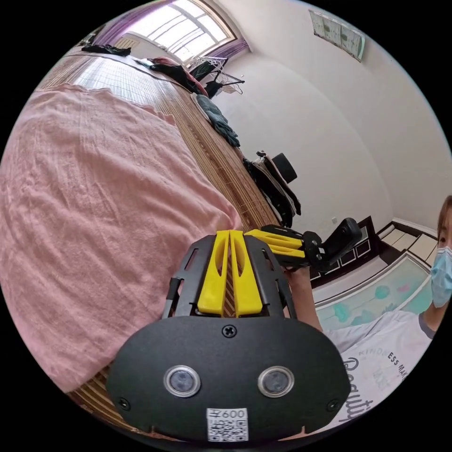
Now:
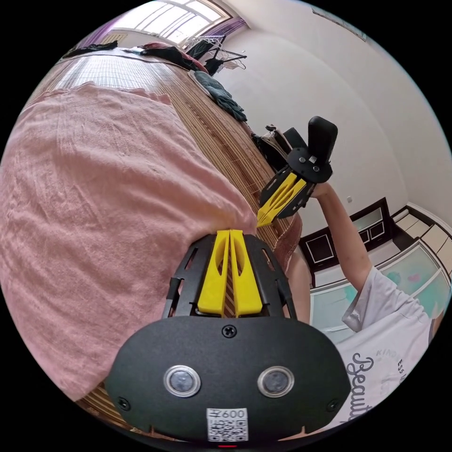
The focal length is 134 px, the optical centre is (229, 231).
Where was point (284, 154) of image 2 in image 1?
[271, 178]
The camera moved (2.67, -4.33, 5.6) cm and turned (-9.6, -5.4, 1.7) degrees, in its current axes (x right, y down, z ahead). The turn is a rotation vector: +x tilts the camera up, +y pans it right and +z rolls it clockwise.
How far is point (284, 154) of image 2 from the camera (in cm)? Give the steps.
Same point in image 1: (271, 178)
Lens distortion: too large to triangulate
Estimated depth ≈ 123.7 cm
